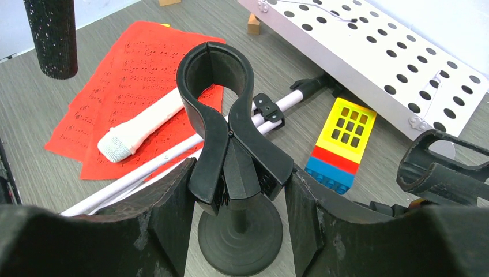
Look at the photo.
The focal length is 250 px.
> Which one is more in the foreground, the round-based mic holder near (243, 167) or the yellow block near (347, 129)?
the round-based mic holder
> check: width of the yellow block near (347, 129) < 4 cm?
no
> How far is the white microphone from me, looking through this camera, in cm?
about 35.5 cm
